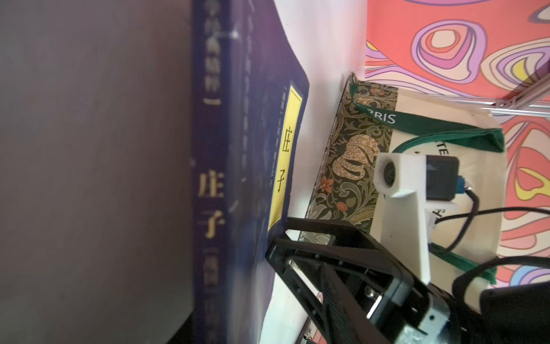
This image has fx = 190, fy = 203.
Question: Where along the depth axis is the surface at x=413, y=37, counting from the camera? Tell me briefly.
Answer: Somewhere near 49.6 cm.

Question: In three-dimensional space, how far apart are the surface at x=380, y=312 and the surface at x=110, y=113? Answer in a sentence.
Answer: My estimate is 17.6 cm.

Question: Find the distance between the surface at x=413, y=37 and the surface at x=133, y=321. Answer in a sentence.
Answer: They're about 69.6 cm apart.

Question: Tell me the distance between the surface at x=475, y=44 and the surface at x=101, y=310. Answer in a sentence.
Answer: It comes to 76.0 cm.

Question: What's the distance from my viewpoint to the surface at x=101, y=310? Answer in a sentence.
Answer: It's 6.3 cm away.

Question: Compute the depth of the surface at x=110, y=113 in camera coordinates. Tell me briefly.
Answer: Roughly 5.4 cm.

Question: Which would the camera see as farther away: the surface at x=271, y=203 or the surface at x=133, y=321? Answer in a sentence.
Answer: The surface at x=271, y=203, it's more distant.

Question: From the camera's point of view, is the surface at x=380, y=312 or the surface at x=475, y=44 farther away? Tell me briefly.
Answer: The surface at x=475, y=44, I'd say.

